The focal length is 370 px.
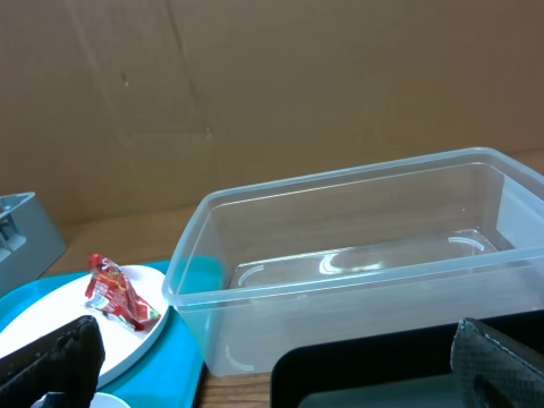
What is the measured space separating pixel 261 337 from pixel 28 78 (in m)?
0.56

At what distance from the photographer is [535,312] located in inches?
9.69

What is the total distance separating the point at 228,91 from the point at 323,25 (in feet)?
0.55

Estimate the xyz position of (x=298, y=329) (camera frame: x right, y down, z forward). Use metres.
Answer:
(0.021, 0.097, 0.286)

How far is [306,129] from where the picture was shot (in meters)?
0.59

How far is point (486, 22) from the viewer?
1.658ft

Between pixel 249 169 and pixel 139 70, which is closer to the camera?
pixel 139 70

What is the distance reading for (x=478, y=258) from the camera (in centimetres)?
24.9

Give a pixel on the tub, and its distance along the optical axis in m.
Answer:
(392, 272), 0.259 m

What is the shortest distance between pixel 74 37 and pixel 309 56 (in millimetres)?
349

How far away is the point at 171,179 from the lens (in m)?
0.64

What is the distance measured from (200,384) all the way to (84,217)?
48.9cm

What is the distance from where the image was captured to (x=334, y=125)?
1.915 ft

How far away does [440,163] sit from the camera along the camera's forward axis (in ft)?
1.31

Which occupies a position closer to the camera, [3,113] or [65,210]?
[3,113]

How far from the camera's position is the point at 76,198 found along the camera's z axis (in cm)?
66.9

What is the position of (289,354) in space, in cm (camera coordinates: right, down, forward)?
(1.3, 10.7, 26.1)

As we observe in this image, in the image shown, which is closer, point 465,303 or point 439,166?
point 465,303
